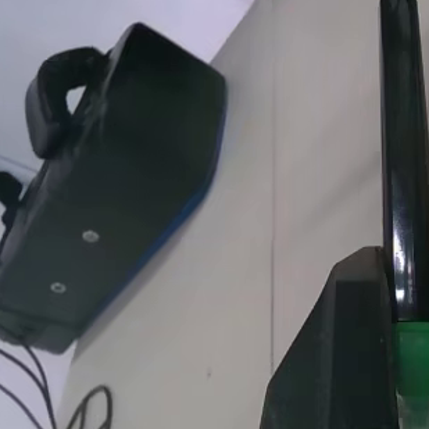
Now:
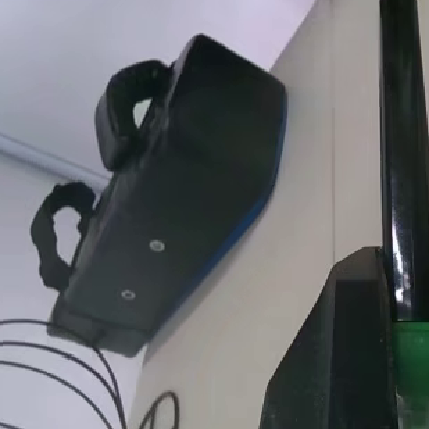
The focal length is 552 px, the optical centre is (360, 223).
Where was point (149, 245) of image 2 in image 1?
[82, 235]
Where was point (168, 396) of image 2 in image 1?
[100, 391]
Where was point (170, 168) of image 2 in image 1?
[105, 157]
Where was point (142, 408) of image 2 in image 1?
[72, 404]
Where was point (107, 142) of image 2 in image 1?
[38, 127]
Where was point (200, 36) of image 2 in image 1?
[138, 25]
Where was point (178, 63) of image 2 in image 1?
[115, 50]
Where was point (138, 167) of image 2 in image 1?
[71, 154]
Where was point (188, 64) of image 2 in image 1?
[125, 52]
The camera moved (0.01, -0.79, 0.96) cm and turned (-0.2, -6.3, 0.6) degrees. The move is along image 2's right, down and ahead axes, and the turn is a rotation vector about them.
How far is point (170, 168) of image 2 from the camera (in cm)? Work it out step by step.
Match in image 1: (105, 157)
Lens distortion: small
Without the rotation = (105, 157) rotated by (0.2, 6.3, -0.6) degrees = (175, 160)
Disparity in y = 160 - 168 = -8 px, too small to triangulate
Estimated depth: about 45.5 cm
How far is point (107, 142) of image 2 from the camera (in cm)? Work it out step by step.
Match in image 1: (38, 127)
Lens distortion: too large to triangulate
Estimated depth: about 49.4 cm
